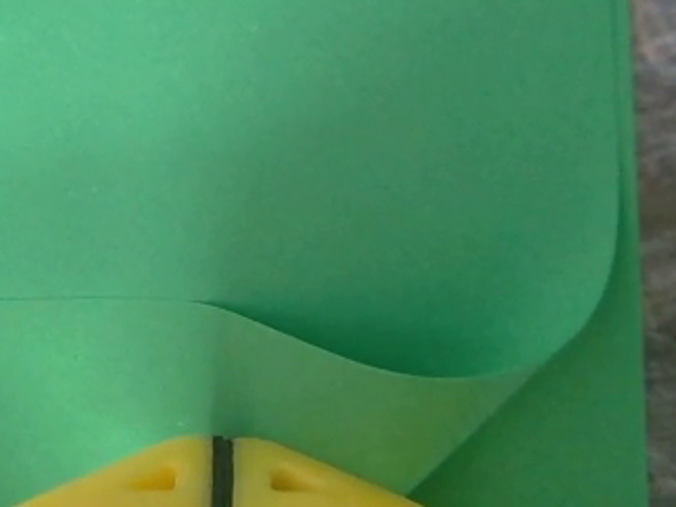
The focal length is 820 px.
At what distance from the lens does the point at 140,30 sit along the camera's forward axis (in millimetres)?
78

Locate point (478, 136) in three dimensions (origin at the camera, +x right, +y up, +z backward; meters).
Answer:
(0.011, 0.009, -0.066)

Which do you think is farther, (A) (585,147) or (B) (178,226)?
(B) (178,226)

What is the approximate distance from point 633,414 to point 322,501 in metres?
0.028

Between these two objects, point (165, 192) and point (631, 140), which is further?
point (165, 192)

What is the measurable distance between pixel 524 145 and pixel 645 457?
2.7cm

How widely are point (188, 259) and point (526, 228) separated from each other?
3.6cm

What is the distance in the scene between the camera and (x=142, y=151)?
0.083 metres

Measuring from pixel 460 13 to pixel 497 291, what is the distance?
23mm

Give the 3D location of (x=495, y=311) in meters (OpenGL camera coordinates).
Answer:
(0.013, -0.005, -0.072)

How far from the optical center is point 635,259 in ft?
0.211

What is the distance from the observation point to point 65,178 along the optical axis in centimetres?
9.0

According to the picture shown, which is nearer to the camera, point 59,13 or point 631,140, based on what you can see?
point 631,140

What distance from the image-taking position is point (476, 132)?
0.066 m

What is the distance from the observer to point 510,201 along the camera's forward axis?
0.221ft

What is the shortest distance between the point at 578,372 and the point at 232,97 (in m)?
0.038

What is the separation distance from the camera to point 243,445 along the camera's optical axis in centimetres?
8.8

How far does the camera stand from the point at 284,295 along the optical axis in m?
0.082

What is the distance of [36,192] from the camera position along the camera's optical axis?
0.308 feet

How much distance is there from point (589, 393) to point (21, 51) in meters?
0.067

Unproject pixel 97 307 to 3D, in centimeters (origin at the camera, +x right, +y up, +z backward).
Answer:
(-2.9, -0.6, -9.6)
